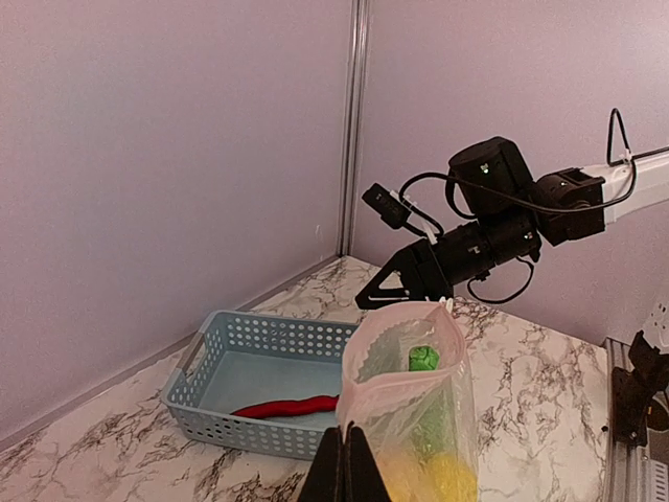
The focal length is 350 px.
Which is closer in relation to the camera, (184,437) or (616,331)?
(184,437)

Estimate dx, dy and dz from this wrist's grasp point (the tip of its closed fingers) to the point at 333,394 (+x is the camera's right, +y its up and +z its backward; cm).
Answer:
(-1.1, -15.3, -41.5)

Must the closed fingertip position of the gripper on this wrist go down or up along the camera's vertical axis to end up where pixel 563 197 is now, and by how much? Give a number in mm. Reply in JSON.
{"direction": "up", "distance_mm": 113}

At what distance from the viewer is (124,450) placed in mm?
369

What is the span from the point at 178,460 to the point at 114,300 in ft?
0.88

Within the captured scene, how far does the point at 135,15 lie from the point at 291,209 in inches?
20.17

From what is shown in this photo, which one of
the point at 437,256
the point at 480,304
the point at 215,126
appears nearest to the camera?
the point at 437,256

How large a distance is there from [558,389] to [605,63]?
622mm

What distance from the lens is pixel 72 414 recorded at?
1.301ft

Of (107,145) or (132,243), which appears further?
(132,243)

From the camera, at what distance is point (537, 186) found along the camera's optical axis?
1.075 feet

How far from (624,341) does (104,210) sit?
3.415 feet

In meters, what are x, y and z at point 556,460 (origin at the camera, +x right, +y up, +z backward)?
(0.309, -0.289, -0.383)

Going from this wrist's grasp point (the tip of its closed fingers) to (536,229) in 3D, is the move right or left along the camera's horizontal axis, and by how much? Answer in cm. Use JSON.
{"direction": "right", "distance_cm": 20.3}

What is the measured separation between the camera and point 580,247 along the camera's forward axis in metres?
0.63

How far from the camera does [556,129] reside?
586 millimetres

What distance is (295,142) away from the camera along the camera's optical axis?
72.1 cm

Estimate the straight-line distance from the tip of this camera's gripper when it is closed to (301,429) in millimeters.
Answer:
300

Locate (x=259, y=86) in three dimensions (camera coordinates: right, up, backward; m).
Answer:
(-0.150, 0.320, -0.594)

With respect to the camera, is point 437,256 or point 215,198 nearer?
point 437,256

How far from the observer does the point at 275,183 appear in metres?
0.71

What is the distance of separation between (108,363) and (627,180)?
0.77 metres

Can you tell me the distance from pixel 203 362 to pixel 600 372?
72.7 cm

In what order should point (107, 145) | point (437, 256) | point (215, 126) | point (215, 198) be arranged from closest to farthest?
point (437, 256), point (107, 145), point (215, 126), point (215, 198)

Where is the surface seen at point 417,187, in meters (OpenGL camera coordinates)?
(0.183, 0.168, -0.817)

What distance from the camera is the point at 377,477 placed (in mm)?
66

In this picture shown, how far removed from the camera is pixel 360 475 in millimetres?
67
